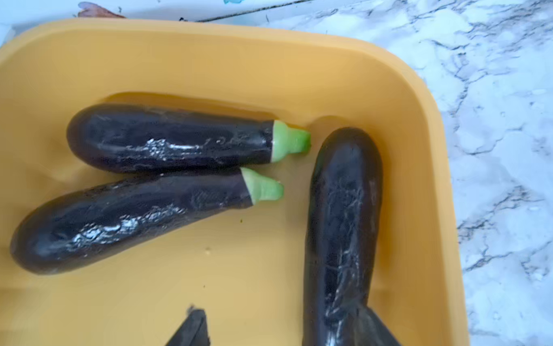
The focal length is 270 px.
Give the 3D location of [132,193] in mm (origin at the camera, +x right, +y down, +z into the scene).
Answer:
(-84, 11, 159)

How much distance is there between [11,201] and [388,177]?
25.0 centimetres

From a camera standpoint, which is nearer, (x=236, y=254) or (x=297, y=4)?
(x=236, y=254)

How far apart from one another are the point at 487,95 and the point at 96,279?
12.43 inches

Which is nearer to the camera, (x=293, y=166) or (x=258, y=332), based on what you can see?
(x=258, y=332)

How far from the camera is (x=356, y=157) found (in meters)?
0.162

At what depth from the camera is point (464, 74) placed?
0.224 metres

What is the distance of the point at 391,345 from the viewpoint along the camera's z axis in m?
0.076

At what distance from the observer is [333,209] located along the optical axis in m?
0.159

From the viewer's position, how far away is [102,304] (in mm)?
175

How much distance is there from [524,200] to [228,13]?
0.283 metres

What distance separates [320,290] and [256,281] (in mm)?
45

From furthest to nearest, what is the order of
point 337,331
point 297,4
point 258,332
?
point 297,4 > point 258,332 > point 337,331

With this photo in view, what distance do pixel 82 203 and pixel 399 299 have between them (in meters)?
0.197

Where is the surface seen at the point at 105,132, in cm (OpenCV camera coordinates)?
(-10.4, -2.3, 16.4)

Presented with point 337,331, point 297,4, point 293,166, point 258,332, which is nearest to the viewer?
point 337,331

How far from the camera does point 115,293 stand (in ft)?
0.579

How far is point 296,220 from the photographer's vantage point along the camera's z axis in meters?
0.189

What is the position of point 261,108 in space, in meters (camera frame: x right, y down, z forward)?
(-0.011, -0.044, 0.199)

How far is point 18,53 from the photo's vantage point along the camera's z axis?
0.167 meters

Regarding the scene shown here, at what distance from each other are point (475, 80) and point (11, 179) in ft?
1.137

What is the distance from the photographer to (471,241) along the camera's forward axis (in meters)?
0.186
